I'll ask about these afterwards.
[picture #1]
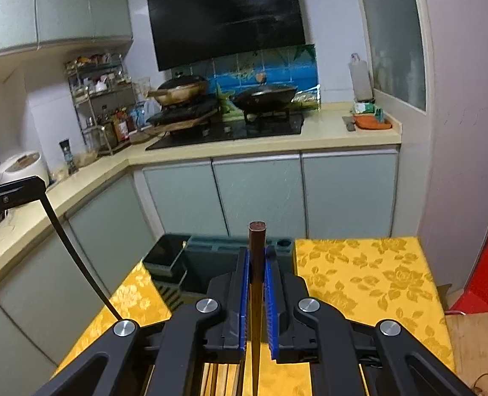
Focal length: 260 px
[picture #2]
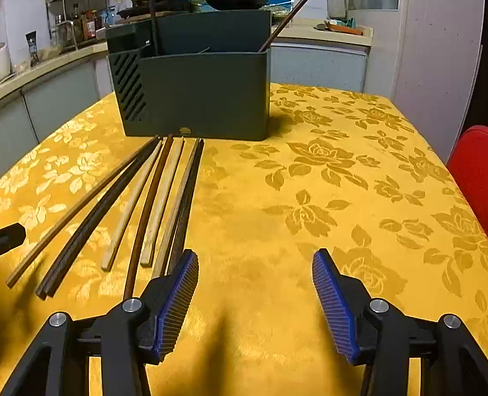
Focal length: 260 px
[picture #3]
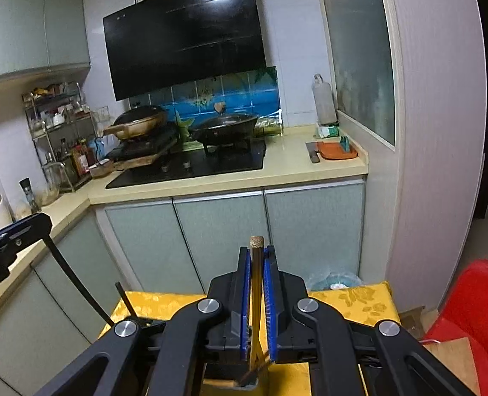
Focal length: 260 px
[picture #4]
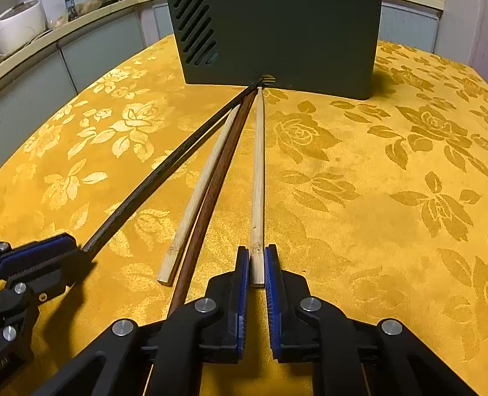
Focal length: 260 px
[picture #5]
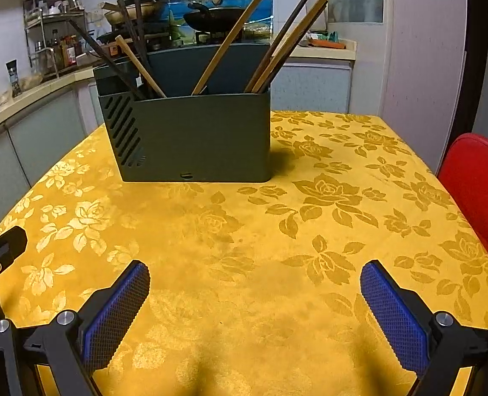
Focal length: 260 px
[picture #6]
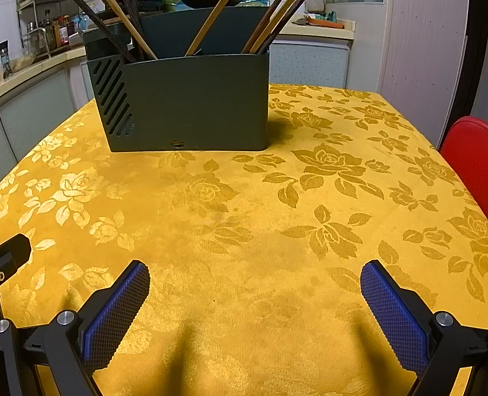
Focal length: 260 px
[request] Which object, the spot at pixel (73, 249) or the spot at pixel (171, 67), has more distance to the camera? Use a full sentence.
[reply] Of the spot at pixel (73, 249) and the spot at pixel (171, 67), the one farther from the camera is the spot at pixel (171, 67).
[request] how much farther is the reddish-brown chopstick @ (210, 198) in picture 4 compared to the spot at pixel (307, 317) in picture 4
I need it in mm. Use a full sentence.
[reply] From the camera, the reddish-brown chopstick @ (210, 198) in picture 4 is more distant than the spot at pixel (307, 317) in picture 4 by 85 mm.
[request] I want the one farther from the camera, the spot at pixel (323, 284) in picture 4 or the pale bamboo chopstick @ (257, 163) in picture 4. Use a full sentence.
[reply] Of the spot at pixel (323, 284) in picture 4 and the pale bamboo chopstick @ (257, 163) in picture 4, the more distant from the viewpoint is the pale bamboo chopstick @ (257, 163) in picture 4.
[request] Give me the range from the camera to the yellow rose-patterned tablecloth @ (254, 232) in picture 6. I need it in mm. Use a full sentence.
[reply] Measured from the camera, the yellow rose-patterned tablecloth @ (254, 232) in picture 6 is 208 mm away.
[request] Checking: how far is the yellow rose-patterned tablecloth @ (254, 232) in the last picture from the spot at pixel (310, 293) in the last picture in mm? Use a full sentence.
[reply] The straight-line distance between the yellow rose-patterned tablecloth @ (254, 232) in the last picture and the spot at pixel (310, 293) in the last picture is 68 mm.
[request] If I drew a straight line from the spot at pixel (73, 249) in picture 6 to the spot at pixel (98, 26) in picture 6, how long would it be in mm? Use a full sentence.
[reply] Between the spot at pixel (73, 249) in picture 6 and the spot at pixel (98, 26) in picture 6, the distance is 221 mm.
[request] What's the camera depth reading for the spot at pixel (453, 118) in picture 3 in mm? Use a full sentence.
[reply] The distance between the lens and the spot at pixel (453, 118) in picture 3 is 501 mm.
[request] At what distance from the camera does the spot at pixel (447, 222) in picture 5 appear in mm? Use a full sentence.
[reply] The distance from the camera to the spot at pixel (447, 222) in picture 5 is 243 mm.
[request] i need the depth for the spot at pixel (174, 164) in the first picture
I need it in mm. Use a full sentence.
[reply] The camera sees the spot at pixel (174, 164) in the first picture at a depth of 1119 mm.
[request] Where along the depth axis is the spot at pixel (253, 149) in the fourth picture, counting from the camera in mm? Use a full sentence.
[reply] The camera sees the spot at pixel (253, 149) in the fourth picture at a depth of 191 mm.
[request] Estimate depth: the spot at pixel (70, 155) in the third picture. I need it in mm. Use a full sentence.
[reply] The distance from the camera to the spot at pixel (70, 155) in the third picture is 1218 mm.
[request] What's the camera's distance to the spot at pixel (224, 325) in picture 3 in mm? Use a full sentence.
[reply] The spot at pixel (224, 325) in picture 3 has a depth from the camera of 74 mm.
